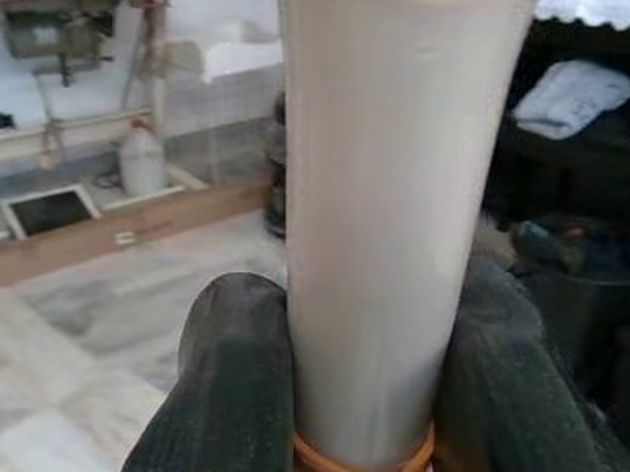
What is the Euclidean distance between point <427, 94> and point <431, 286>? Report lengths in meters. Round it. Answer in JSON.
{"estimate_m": 0.02}
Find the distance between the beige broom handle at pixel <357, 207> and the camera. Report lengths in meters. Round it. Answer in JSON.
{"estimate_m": 0.07}
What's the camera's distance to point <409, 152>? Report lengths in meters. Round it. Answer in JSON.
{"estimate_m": 0.07}
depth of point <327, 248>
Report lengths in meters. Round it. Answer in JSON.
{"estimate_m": 0.07}
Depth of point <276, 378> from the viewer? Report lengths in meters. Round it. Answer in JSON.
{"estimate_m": 0.07}
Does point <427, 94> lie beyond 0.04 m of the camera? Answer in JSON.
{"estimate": true}
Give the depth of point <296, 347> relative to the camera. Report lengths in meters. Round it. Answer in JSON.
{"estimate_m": 0.08}
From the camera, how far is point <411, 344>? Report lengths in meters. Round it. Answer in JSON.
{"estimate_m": 0.08}
